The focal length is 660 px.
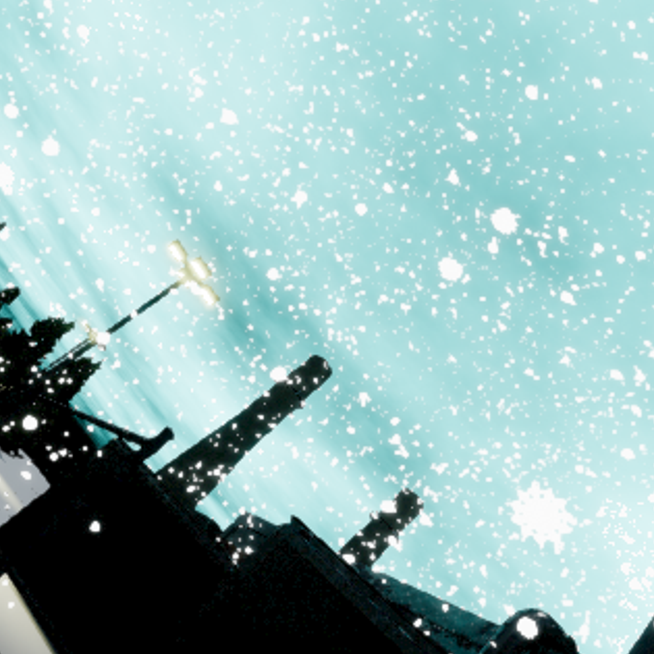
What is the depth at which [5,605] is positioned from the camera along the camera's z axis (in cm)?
1619

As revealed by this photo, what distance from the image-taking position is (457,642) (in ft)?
82.2

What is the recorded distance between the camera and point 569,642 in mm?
22647

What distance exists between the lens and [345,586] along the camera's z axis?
226 inches

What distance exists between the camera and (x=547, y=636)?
2220 cm

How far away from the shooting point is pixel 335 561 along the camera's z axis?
5.96 m

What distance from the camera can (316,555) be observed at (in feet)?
19.6

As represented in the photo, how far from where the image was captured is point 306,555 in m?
5.97

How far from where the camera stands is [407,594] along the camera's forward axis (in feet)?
94.3
